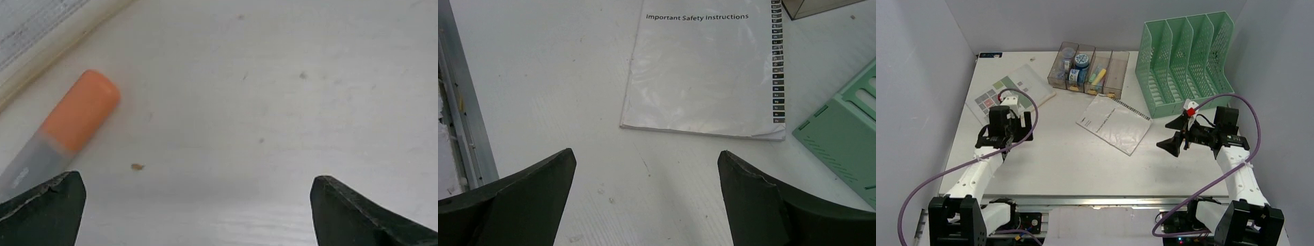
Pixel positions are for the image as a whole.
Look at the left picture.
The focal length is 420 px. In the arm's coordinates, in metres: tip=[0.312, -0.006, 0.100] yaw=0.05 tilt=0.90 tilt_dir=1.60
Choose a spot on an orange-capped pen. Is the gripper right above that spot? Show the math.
Orange-capped pen: pixel (79, 115)
Going straight down, the gripper lands at: (198, 169)
Gap right in the image ≈ -0.062 m
Gap up in the image ≈ 0.029 m
Image right, in the arm's axes = (cos(yaw), sin(yaw)) = (cos(0.05), sin(0.05)) = (0.999, 0.050)
Image up, in the arm's axes = (-sin(yaw), cos(yaw)) = (-0.050, 0.999)
Move = gap right * image right + gap up * image up = -0.062 * (0.999, 0.050) + 0.029 * (-0.050, 0.999) = (-0.063, 0.026) m
Goal = tip + move = (0.312, -0.006) + (-0.063, 0.026) = (0.249, 0.020) m
Distance to move = sqrt((-0.063)^2 + 0.026^2) = 0.068 m
Lined up (within 0.02 m)? 0.068 >= 0.02, so no
